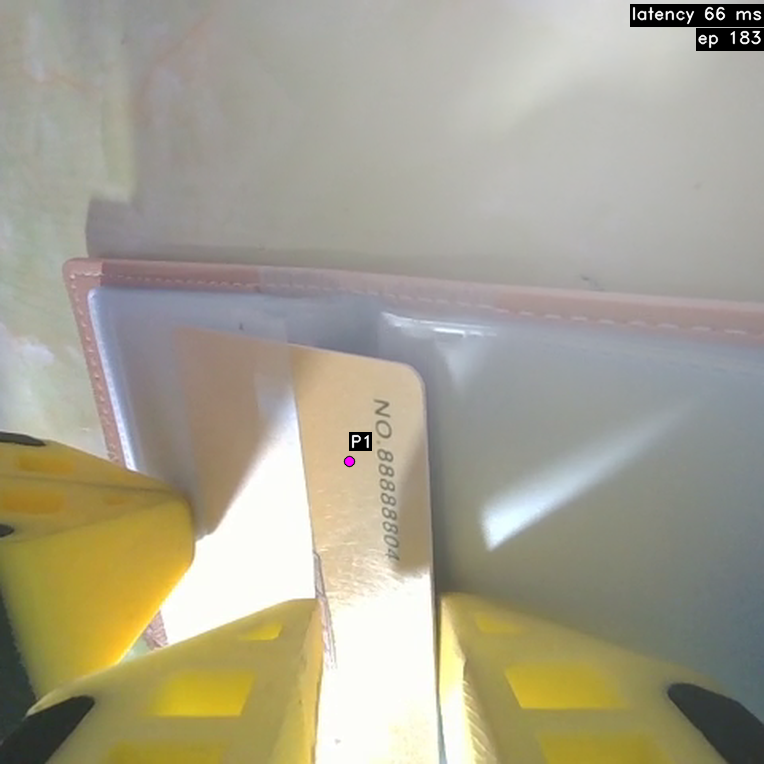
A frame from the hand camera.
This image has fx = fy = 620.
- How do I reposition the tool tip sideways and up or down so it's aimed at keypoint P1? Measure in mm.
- 5 mm to the left, 21 mm up.
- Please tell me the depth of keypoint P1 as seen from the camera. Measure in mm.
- 95 mm.
